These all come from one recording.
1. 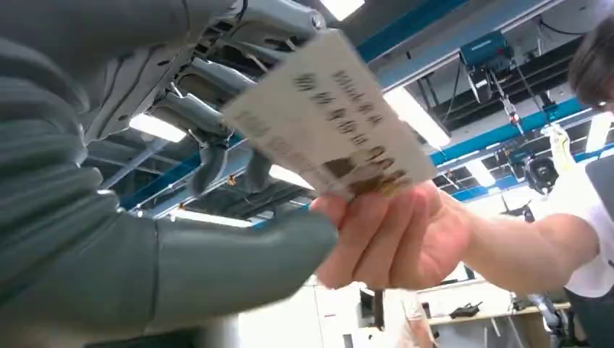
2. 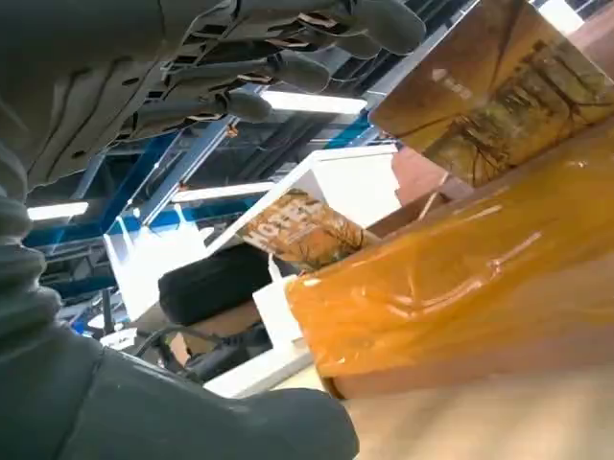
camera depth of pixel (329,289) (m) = 0.2
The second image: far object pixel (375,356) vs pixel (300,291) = pixel (300,291)
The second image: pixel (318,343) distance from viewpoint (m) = 0.2
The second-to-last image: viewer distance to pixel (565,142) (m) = 1.6
